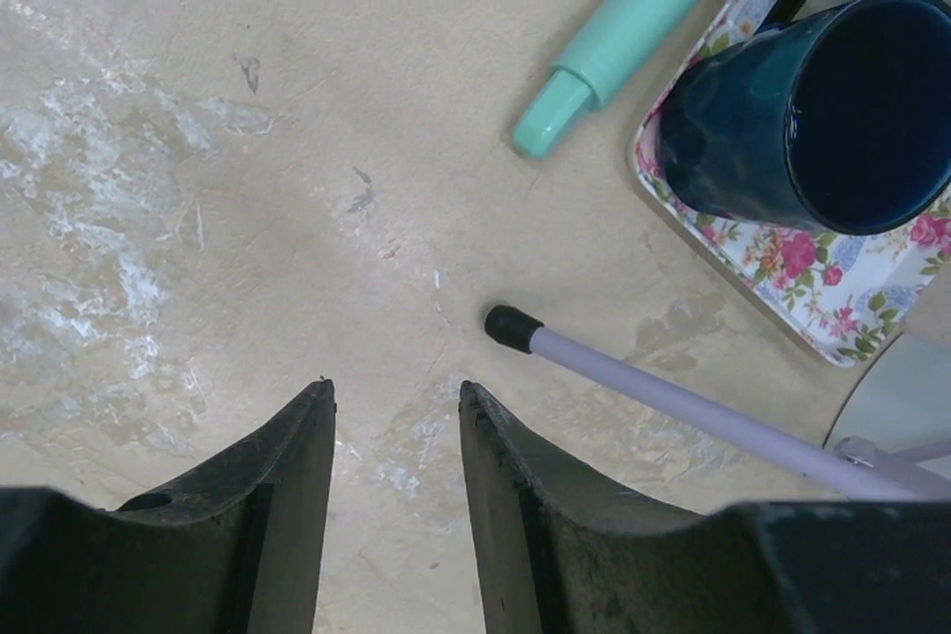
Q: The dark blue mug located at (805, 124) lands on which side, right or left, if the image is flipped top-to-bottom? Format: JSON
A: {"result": "right"}
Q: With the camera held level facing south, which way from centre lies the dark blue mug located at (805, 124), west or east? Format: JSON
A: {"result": "west"}
